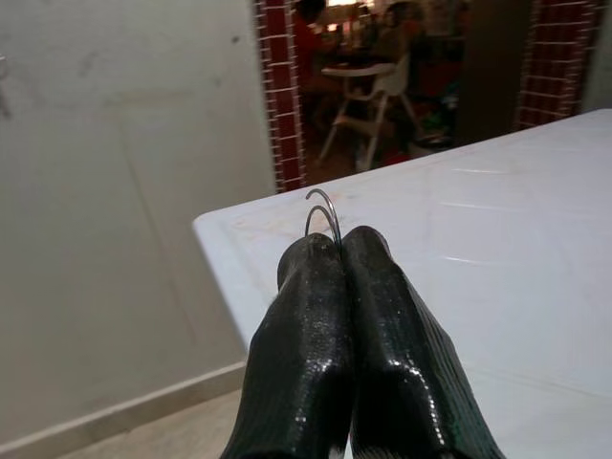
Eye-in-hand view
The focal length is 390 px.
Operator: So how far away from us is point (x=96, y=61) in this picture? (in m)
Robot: 0.72 m.
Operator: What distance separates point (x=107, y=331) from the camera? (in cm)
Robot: 89 cm.
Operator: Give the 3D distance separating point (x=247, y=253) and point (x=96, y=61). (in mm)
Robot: 586 mm.
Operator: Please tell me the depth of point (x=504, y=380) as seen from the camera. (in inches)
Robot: 9 in.
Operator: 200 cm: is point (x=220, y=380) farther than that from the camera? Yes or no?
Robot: No.
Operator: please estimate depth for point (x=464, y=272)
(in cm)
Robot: 32 cm.
